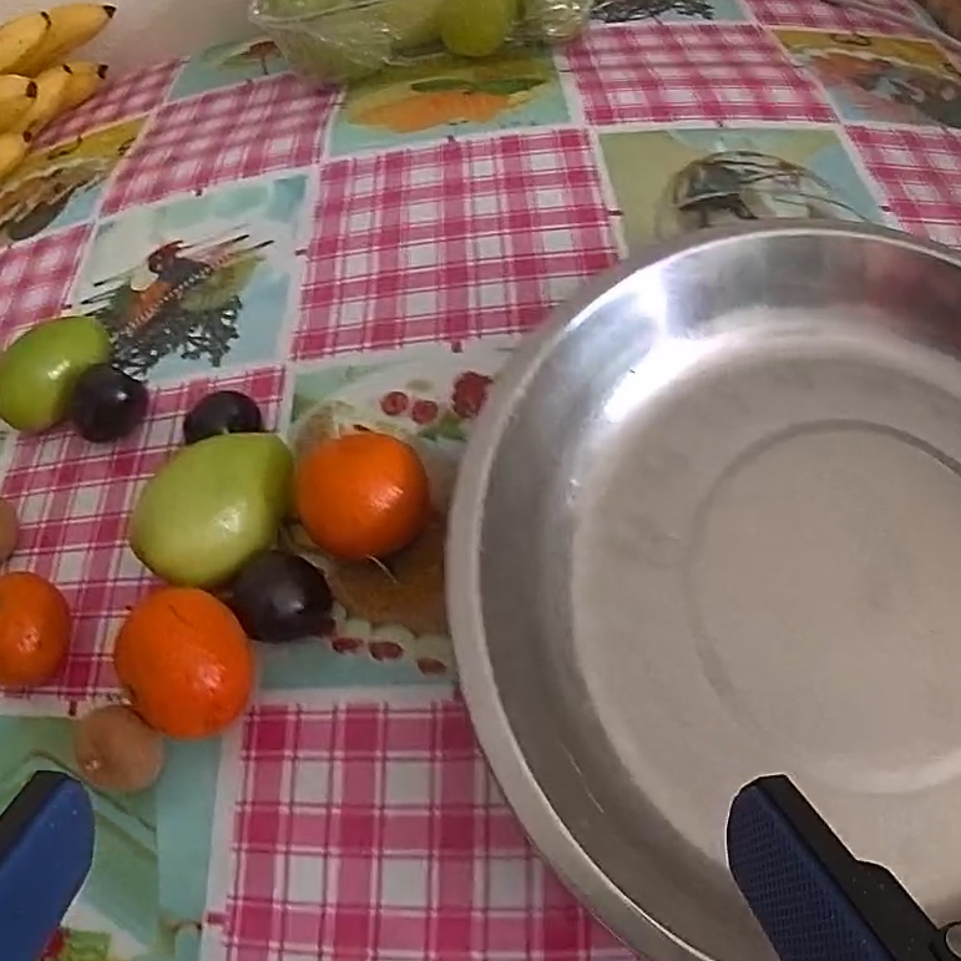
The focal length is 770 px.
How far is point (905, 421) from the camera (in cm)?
20.6
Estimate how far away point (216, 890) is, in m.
0.19
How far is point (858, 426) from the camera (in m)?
0.21
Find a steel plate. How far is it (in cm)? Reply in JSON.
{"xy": [809, 502], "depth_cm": 20.4}
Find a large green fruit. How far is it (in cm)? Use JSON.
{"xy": [213, 509], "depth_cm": 21.1}
